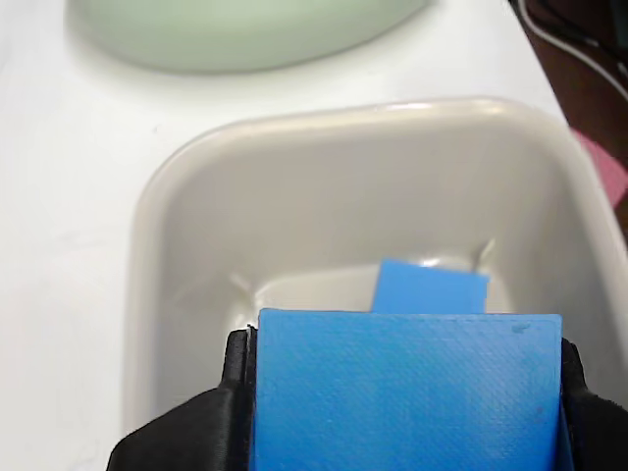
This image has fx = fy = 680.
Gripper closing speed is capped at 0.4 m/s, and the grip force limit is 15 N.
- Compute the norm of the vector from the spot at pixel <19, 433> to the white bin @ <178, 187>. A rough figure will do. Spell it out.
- One hundred sixty-two millimetres
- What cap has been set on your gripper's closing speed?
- 0.4 m/s
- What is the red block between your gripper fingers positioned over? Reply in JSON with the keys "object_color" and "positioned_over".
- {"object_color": "blue, not red", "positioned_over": "a bin"}
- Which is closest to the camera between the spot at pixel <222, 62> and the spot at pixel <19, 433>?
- The spot at pixel <19, 433>
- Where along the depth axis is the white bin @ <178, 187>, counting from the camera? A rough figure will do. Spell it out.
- Two hundred sixty millimetres
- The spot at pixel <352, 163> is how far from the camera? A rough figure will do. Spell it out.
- Two hundred seventy-eight millimetres
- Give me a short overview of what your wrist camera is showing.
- A blue block sits between two black gripper fingers in front of a pale grey bin with rounded corners, which has another blue piece inside. The bin rests on a white surface, with part of a light green object behind it. A white cable and something pink show at the right side.
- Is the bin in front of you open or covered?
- Open, with no lid
